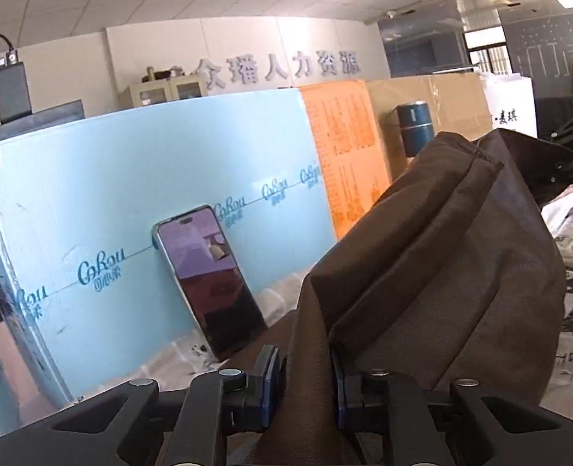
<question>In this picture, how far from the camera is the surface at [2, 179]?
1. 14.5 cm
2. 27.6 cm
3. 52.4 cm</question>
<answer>2</answer>
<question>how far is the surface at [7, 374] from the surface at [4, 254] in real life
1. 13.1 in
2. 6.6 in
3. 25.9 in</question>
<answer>1</answer>
